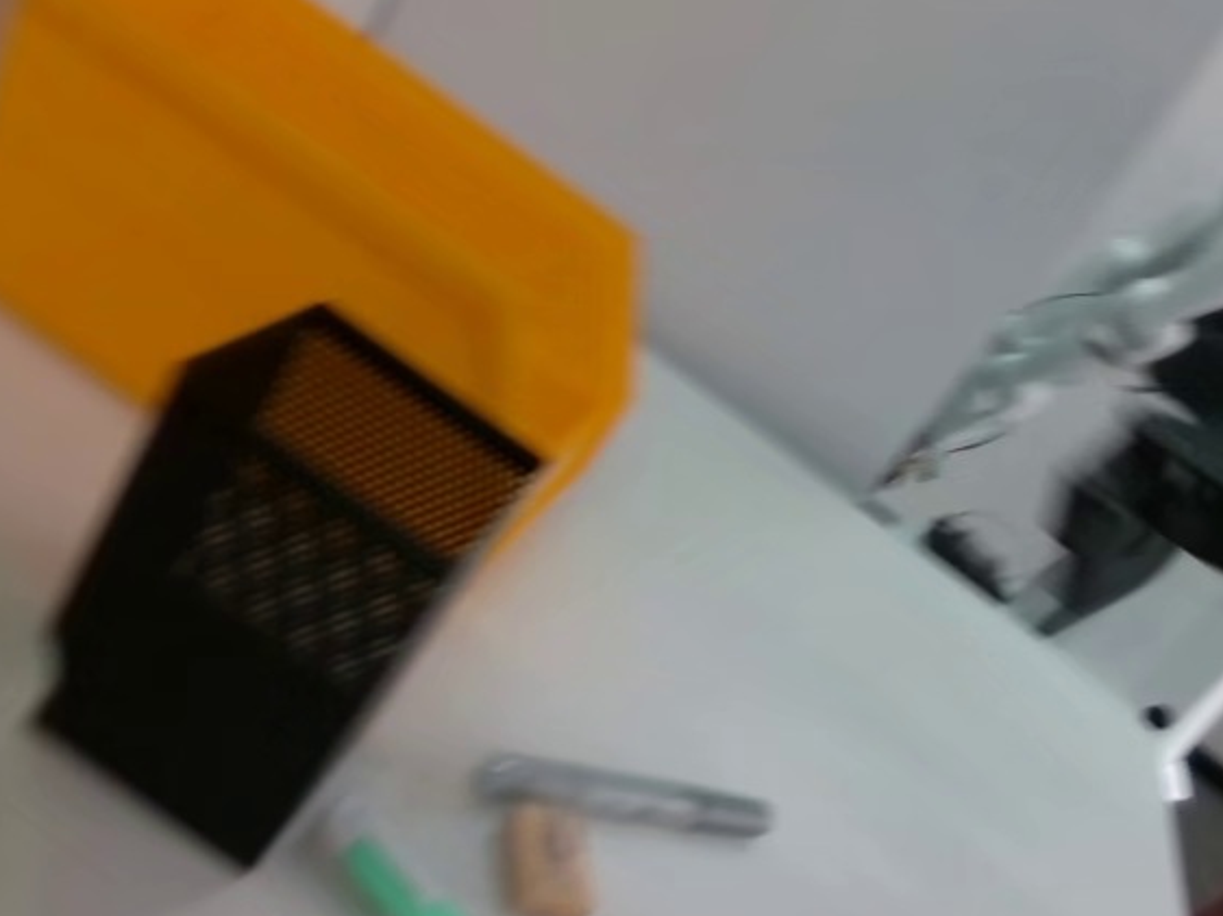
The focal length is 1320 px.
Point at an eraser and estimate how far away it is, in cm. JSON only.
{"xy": [547, 860], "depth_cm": 37.4}
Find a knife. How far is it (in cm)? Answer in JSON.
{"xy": [619, 793], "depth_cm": 41.6}
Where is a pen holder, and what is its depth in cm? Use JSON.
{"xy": [286, 595], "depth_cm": 29.1}
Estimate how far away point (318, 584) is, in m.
0.289
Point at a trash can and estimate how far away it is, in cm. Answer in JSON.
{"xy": [303, 264], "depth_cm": 40.7}
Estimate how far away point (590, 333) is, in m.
0.523
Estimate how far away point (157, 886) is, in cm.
31.0
